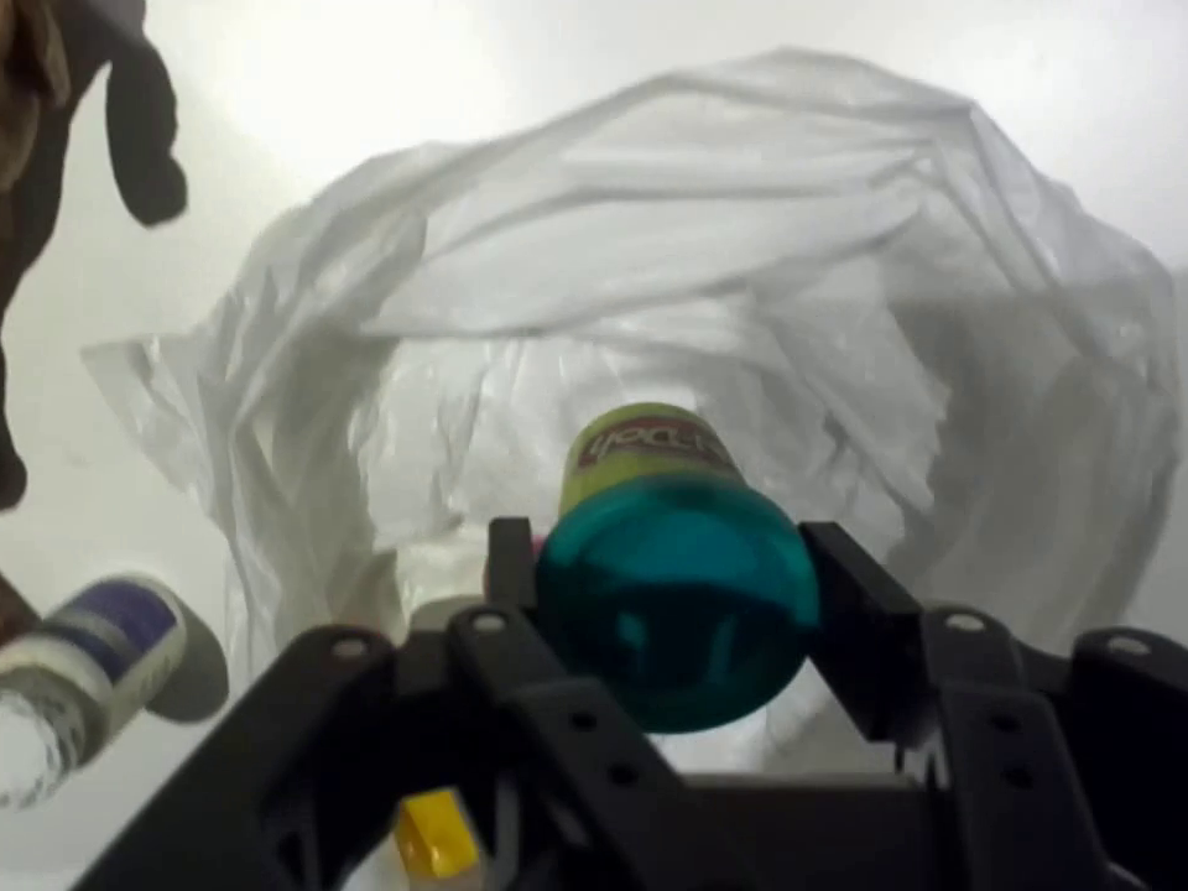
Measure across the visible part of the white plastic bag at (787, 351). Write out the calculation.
Actual span ≈ 28.5 cm
Edges: (93, 373), (1172, 339)
Span in pixels = sqrt((1172 - 93)^2 + (373 - 339)^2) = 1080 px
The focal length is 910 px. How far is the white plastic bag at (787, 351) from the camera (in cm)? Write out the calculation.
Distance = focal length * actual span / span in pixels = 910 * 28.5 / 1080 = 24.0 cm
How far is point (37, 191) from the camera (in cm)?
31.6
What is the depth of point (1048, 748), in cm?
9.2
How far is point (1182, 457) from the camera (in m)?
0.301
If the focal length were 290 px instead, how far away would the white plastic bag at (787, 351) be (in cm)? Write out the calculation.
Distance = focal length * actual span / span in pixels = 290 * 28.5 / 1080 = 7.7 cm
